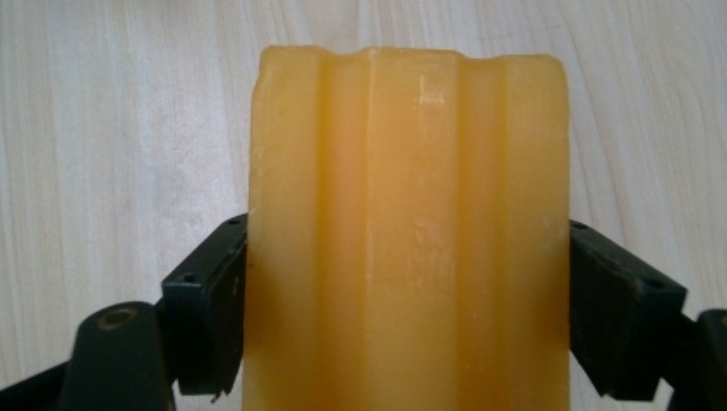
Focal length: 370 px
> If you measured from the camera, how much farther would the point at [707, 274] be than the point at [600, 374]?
11.1 cm.
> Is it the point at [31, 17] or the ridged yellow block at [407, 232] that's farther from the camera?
The point at [31, 17].
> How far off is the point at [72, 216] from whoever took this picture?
17.6 cm.
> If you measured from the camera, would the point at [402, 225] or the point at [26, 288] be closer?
The point at [402, 225].
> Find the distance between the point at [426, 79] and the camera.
7.5 cm.
